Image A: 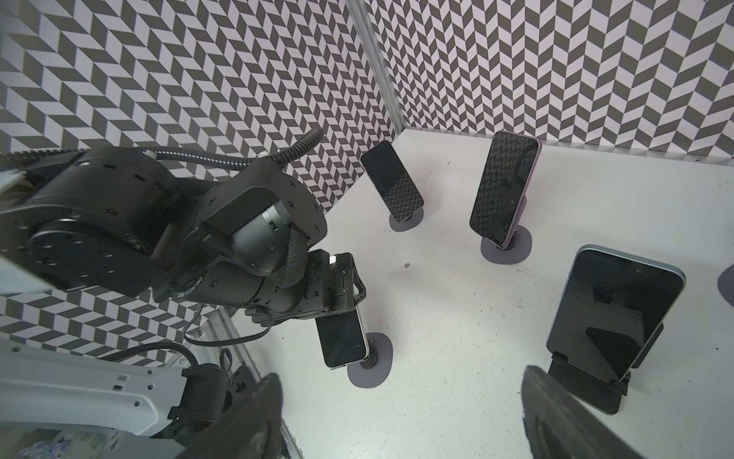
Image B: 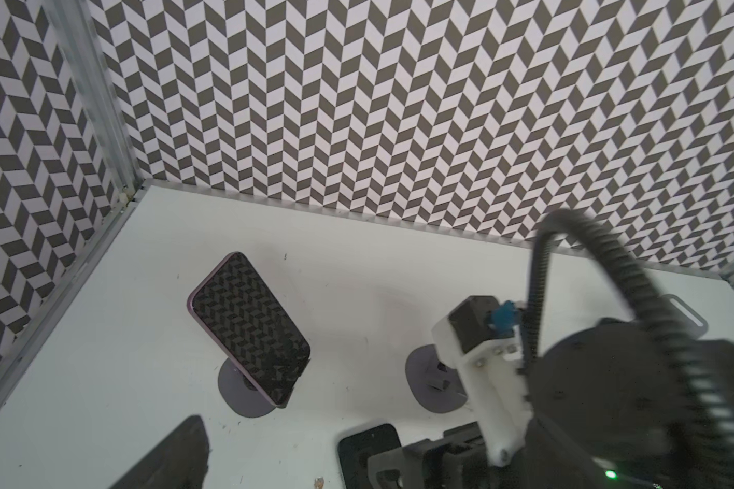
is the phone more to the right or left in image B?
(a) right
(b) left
(b) left
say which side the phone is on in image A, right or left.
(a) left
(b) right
(b) right
